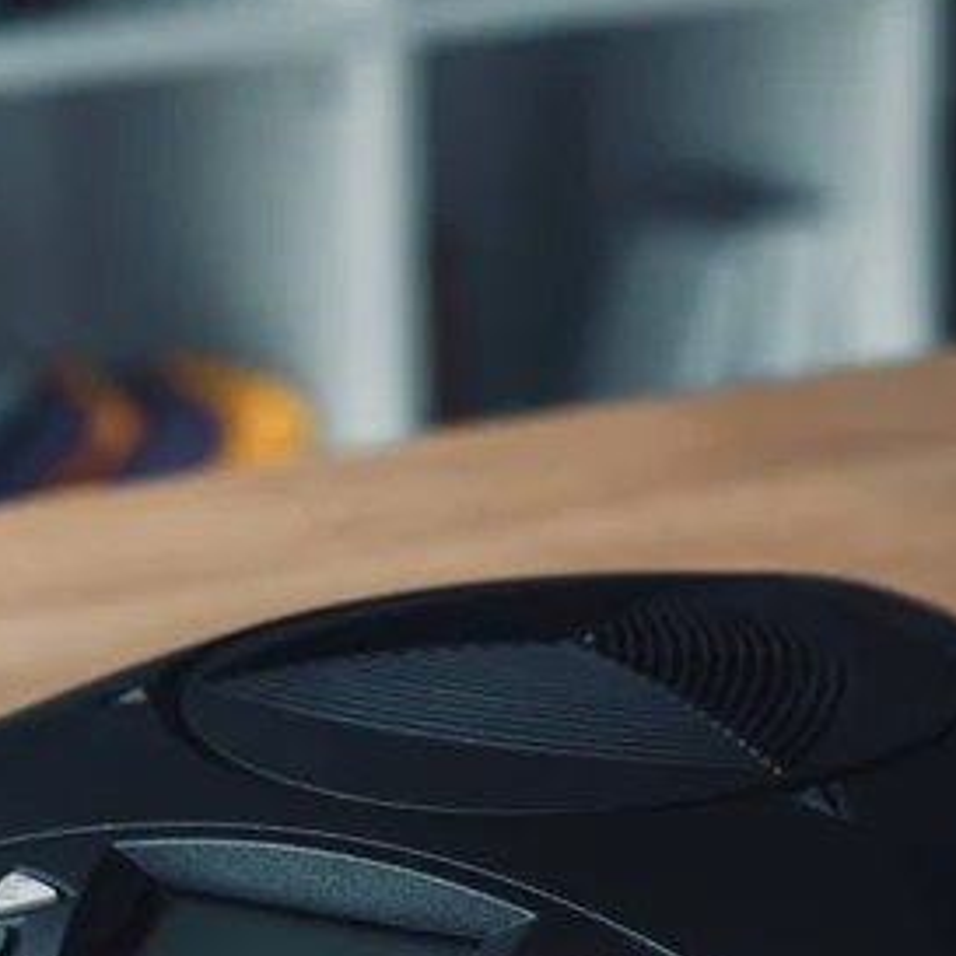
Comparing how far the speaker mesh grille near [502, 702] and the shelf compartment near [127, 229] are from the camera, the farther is the shelf compartment.
